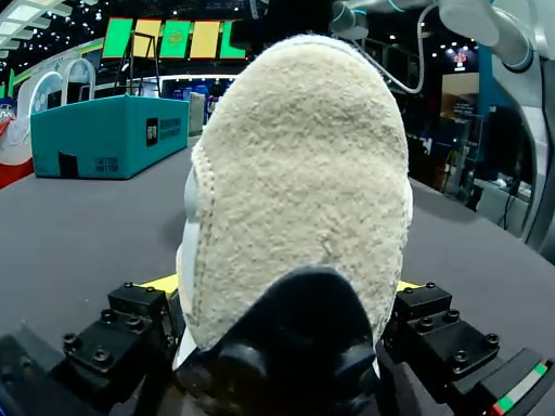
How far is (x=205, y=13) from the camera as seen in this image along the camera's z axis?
420.8 centimetres

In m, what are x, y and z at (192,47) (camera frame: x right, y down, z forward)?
(-2.354, -4.223, 4.707)

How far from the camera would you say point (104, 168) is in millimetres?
308

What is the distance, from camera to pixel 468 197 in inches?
60.83

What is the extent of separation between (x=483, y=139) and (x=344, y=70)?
2172mm

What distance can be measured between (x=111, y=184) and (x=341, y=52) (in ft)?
1.232

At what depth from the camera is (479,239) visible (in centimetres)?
21.3

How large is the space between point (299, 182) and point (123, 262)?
163 mm

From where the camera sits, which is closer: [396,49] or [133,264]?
[133,264]

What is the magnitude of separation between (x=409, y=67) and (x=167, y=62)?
18.705ft

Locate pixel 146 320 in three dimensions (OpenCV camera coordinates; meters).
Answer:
(-0.043, 0.037, 0.060)

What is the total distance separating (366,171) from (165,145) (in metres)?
0.521

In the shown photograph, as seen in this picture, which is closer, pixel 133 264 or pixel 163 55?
pixel 133 264

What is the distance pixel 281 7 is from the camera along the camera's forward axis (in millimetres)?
159

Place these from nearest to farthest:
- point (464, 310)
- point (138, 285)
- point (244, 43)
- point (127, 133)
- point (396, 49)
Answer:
point (138, 285)
point (464, 310)
point (244, 43)
point (127, 133)
point (396, 49)

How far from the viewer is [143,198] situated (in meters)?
0.262

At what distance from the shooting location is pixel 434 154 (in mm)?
2583

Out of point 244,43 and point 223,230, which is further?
point 244,43

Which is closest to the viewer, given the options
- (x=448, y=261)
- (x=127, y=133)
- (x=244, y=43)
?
(x=448, y=261)

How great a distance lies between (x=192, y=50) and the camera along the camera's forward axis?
4750 millimetres

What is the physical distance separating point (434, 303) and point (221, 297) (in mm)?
70

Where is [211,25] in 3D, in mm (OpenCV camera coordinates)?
(-1868, -4861, 4550)

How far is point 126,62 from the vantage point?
198.2 cm
